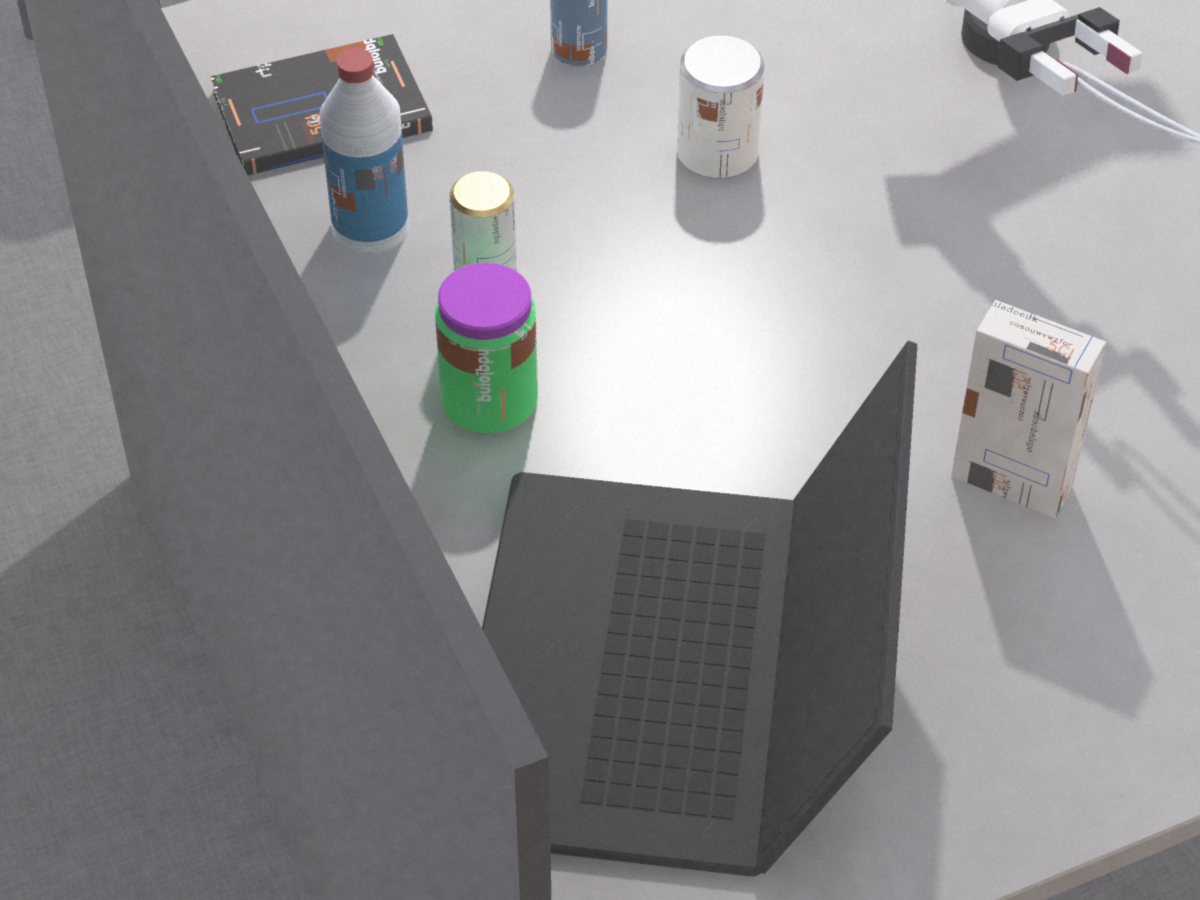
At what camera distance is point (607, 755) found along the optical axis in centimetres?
182.2

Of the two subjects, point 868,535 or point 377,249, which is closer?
point 868,535

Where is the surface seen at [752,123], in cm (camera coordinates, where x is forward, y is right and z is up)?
(219.5, 13.4, 28.8)

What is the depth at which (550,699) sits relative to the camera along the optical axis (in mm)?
1855

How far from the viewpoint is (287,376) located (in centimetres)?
161.9

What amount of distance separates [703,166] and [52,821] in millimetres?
974

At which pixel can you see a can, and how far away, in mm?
[720,106], 2163 mm

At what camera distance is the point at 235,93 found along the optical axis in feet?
7.476

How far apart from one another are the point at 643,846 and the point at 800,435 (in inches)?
16.45

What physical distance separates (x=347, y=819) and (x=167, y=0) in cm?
168.6

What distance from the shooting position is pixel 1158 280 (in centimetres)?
215.4

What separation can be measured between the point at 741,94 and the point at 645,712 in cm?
59.7

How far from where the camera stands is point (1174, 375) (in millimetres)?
2082

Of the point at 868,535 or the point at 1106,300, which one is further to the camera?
the point at 1106,300

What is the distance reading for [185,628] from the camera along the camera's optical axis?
8.921 ft

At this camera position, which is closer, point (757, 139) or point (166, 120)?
point (166, 120)

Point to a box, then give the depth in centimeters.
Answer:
[1026, 407], 190.9 centimeters

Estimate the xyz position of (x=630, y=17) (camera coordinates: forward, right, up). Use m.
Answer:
(2.377, 0.029, 0.413)

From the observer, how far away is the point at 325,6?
7.828 feet
